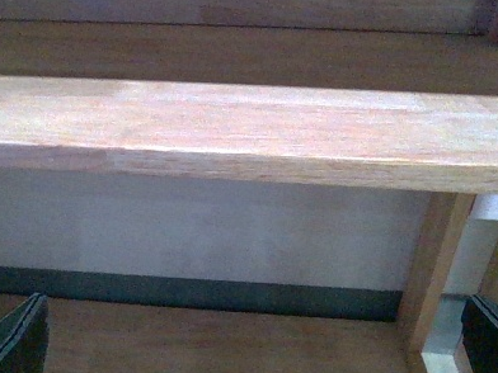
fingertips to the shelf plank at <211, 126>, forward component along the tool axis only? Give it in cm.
20.5

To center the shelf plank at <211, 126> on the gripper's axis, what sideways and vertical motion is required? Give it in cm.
left by 0.8, down by 4.2

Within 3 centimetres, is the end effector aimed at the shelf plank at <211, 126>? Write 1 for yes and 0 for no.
0

